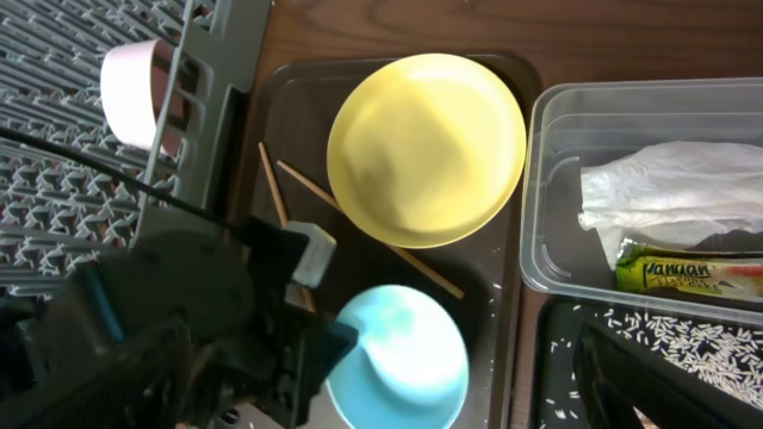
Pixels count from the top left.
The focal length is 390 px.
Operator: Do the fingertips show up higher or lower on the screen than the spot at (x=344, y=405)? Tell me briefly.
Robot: In the image, the fingertips appear higher than the spot at (x=344, y=405).
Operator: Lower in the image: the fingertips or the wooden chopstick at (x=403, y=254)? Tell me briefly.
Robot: In the image, the fingertips appear lower than the wooden chopstick at (x=403, y=254).
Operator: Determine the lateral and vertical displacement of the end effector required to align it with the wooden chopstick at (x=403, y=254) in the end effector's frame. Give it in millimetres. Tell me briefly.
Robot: The gripper should go 22 millimetres right and 114 millimetres down.
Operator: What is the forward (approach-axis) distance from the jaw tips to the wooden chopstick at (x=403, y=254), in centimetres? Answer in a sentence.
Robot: The fingertips would come level with the wooden chopstick at (x=403, y=254) after a forward move of 24.0 centimetres.
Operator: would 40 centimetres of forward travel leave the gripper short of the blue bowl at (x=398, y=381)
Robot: No.
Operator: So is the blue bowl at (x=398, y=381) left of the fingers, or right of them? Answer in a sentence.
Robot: To center on the blue bowl at (x=398, y=381), the arm must translate right.
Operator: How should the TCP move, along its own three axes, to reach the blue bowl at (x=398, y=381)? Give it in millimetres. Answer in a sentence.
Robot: Move the gripper 16 millimetres right, 195 millimetres down and 167 millimetres forward.
